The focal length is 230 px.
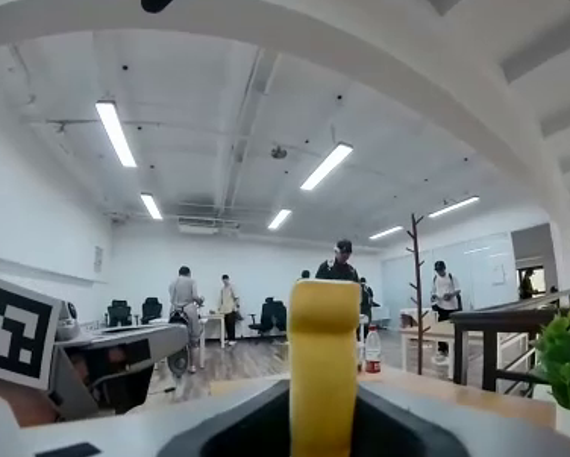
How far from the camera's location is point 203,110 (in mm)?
2905

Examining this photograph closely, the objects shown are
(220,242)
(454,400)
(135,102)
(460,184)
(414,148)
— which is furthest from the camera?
(220,242)

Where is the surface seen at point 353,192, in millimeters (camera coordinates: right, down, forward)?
(1601, -888, 5267)

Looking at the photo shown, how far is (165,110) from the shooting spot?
9.333 ft

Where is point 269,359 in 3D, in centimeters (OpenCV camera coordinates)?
(-34.7, 238.5, 380.3)

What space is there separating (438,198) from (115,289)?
832.3 cm

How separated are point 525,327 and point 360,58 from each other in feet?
4.195

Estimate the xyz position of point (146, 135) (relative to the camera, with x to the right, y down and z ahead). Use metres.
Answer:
(-2.089, -1.434, 3.236)

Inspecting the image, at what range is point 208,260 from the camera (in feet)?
18.911

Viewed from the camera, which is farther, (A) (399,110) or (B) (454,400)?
(A) (399,110)

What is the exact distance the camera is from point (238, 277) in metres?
5.809

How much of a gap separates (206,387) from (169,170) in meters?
3.681

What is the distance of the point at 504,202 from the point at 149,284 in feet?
27.662

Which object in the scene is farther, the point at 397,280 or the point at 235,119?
the point at 397,280

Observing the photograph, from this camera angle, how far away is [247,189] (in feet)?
16.809

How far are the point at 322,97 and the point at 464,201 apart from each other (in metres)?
3.387

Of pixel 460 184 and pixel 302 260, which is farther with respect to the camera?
pixel 302 260

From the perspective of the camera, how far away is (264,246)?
6.205m

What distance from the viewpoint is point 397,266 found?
20.174ft

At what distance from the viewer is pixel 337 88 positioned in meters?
2.746

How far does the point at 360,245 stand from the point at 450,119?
6.030 metres

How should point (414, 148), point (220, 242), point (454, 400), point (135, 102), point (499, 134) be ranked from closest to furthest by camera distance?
point (454, 400)
point (499, 134)
point (135, 102)
point (414, 148)
point (220, 242)

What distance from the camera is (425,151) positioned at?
3693mm
